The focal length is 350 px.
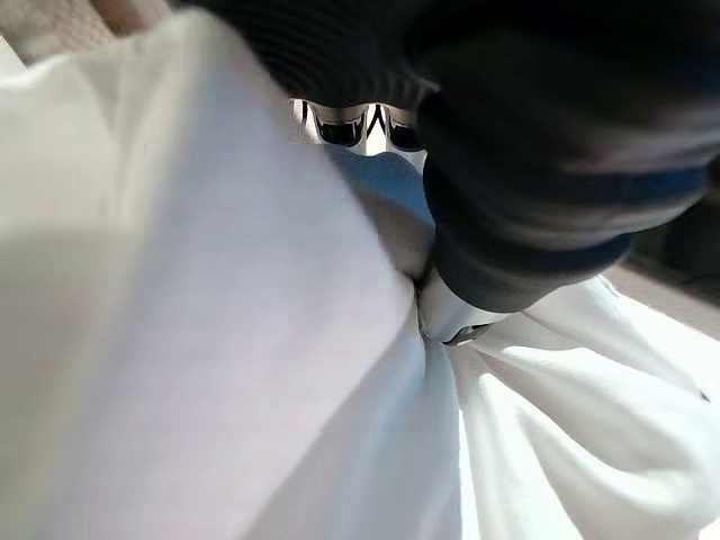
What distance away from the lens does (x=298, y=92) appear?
7.8 centimetres

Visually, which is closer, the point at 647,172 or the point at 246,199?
the point at 647,172

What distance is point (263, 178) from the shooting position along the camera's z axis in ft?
0.27

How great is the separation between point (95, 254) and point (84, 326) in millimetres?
15

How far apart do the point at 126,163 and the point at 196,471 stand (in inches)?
2.92

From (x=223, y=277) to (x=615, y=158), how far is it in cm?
8.2

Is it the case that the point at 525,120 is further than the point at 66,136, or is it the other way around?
the point at 66,136

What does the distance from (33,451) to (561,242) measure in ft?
0.40

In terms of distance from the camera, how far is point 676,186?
62mm

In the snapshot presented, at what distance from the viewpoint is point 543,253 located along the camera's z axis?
0.08 meters

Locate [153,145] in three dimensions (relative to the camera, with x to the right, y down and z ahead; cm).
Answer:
(-4.6, -3.0, 7.2)

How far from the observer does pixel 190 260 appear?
7.9 cm

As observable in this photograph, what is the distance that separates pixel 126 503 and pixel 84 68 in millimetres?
98

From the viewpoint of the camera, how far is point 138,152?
0.07m

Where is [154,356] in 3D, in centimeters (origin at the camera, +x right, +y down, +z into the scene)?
(-5.0, 1.5, 7.9)

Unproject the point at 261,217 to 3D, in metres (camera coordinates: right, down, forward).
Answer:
(-0.028, -0.018, 0.087)

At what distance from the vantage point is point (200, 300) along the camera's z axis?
0.275 ft

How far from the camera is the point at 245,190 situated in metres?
0.08

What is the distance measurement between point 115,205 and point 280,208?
35 millimetres

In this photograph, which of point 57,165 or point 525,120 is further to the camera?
point 57,165

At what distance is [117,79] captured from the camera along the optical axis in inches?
2.94
